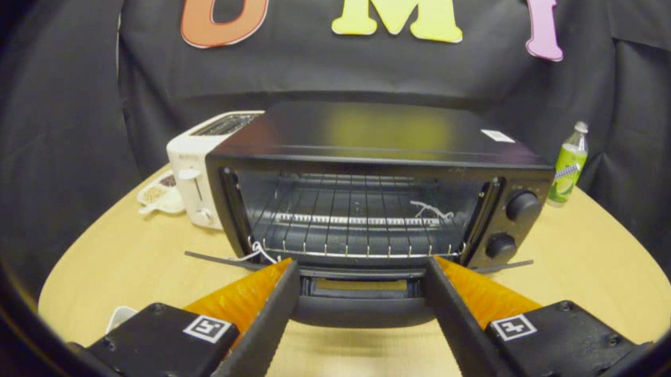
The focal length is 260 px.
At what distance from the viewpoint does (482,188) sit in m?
0.201

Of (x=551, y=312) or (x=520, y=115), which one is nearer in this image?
(x=551, y=312)

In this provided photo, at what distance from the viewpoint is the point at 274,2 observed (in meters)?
0.493

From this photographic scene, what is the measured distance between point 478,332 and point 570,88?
91.4cm

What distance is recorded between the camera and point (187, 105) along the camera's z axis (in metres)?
0.610

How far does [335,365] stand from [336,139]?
235mm

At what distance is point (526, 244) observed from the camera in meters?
0.305

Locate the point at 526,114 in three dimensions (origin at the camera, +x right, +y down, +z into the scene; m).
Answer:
(0.547, -0.240, 0.575)

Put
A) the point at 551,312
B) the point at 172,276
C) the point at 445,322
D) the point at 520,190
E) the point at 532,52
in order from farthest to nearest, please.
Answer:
the point at 532,52, the point at 172,276, the point at 520,190, the point at 445,322, the point at 551,312

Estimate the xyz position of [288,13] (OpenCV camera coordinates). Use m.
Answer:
(-0.134, -0.495, 0.506)

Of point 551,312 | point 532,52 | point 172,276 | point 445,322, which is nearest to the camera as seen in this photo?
point 551,312

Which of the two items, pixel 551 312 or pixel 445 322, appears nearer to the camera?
pixel 551 312

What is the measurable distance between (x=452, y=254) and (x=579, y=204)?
1.409 feet

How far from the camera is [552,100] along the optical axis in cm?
54.1

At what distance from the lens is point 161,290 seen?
238 mm

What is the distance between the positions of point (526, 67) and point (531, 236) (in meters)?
0.562

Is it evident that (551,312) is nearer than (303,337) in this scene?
Yes

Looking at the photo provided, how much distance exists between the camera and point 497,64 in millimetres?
517

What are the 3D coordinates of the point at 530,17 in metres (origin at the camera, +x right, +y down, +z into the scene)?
(0.559, -0.574, 0.429)

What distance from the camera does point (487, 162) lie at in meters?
0.181

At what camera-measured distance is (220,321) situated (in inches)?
3.08

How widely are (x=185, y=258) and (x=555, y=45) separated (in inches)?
41.23

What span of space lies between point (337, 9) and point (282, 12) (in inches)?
5.63
